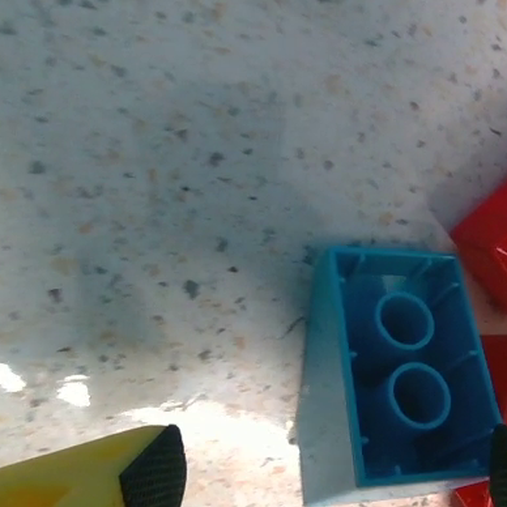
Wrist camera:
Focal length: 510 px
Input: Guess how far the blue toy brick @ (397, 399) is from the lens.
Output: 10.7 cm
